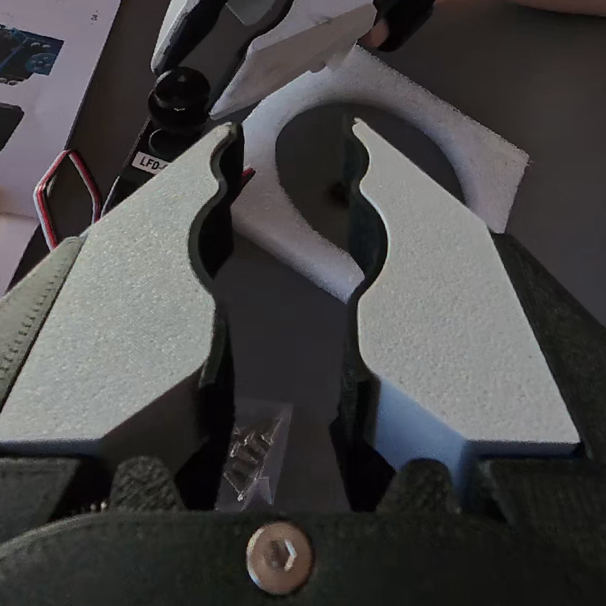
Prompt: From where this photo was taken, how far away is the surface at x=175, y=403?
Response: Around 73 mm.

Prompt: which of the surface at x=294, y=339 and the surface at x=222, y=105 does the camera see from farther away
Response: The surface at x=294, y=339, it's more distant.

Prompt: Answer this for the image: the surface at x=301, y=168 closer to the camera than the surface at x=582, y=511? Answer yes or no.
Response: No

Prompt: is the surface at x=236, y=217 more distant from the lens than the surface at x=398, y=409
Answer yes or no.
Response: Yes

